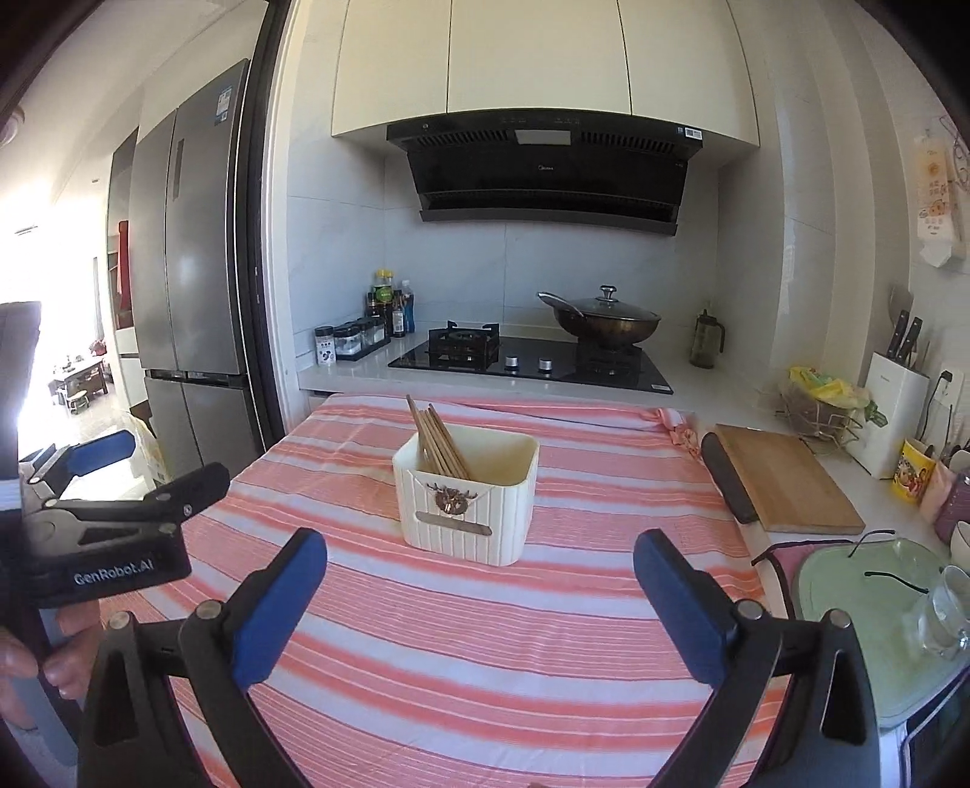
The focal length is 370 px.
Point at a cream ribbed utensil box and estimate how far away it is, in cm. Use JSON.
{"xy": [479, 520], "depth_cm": 41.4}
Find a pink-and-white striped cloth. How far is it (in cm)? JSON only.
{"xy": [422, 668], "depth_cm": 30.4}
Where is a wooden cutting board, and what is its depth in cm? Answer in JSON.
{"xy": [793, 493], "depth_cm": 41.0}
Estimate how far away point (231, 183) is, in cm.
71.4
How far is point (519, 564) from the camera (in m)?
0.443
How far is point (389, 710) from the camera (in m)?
0.257
